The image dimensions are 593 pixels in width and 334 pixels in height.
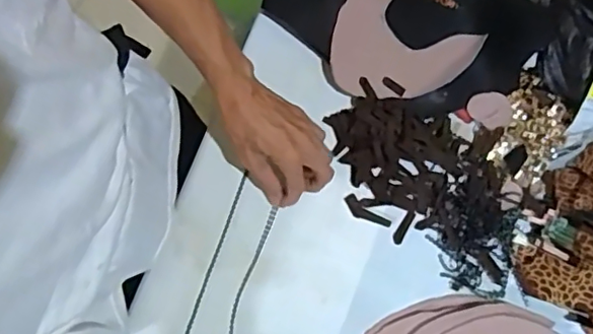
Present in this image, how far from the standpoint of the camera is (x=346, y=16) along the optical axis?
26.68 inches

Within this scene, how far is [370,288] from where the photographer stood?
2.138ft

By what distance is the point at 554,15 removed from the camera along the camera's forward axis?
0.656 m

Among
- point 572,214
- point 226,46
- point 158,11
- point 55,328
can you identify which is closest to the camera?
point 55,328

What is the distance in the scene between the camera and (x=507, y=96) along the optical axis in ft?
2.181

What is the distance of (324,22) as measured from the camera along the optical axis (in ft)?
2.238

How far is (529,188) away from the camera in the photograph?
2.136 ft

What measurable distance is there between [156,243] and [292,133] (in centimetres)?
17.7

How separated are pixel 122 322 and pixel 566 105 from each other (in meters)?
0.533

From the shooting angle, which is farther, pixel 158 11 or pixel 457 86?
pixel 457 86

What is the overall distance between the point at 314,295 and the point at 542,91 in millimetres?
348

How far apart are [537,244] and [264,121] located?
32.3 cm

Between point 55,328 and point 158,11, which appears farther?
point 158,11

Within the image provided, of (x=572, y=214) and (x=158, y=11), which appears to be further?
(x=572, y=214)

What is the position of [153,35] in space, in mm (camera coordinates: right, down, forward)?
(-195, -180, 778)

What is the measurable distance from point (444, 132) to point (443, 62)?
8.3 cm

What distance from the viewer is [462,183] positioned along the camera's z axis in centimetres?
67.2

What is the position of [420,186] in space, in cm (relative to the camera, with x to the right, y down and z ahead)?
(14.0, 2.1, 66.8)

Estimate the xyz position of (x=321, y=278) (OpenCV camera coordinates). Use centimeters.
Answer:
(2.8, 12.2, 65.5)

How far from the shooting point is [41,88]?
0.334m

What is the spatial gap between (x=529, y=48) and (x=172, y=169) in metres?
0.424

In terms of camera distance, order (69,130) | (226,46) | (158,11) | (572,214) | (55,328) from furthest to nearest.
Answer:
(572,214) → (226,46) → (158,11) → (55,328) → (69,130)

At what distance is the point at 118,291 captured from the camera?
585 millimetres
